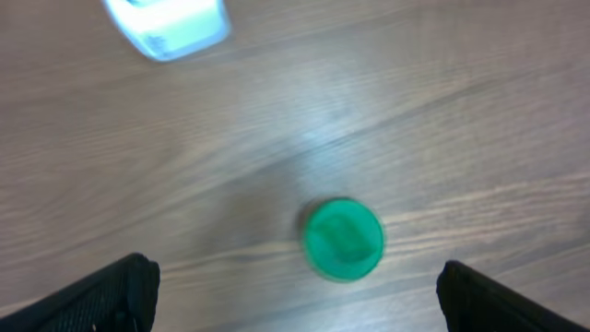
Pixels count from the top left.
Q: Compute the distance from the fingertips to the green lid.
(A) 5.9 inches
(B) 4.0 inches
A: (A)
